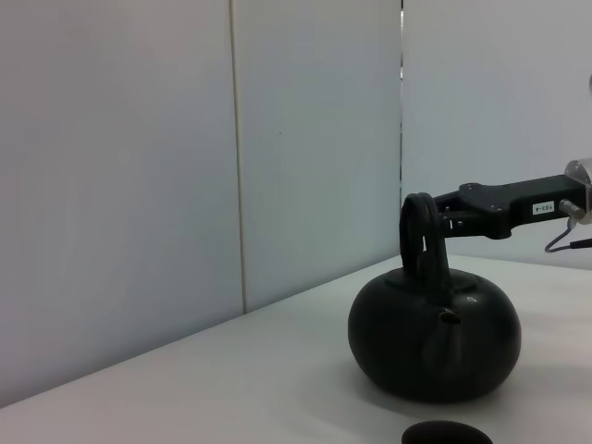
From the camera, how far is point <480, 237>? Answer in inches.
approximately 36.2 in

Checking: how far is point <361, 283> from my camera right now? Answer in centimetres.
approximately 79.4 cm

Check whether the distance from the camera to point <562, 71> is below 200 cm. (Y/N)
Y

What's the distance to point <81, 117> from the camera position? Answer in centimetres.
approximately 48.3 cm

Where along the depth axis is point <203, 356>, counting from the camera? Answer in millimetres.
approximately 543 mm

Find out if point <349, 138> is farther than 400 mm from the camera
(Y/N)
Y

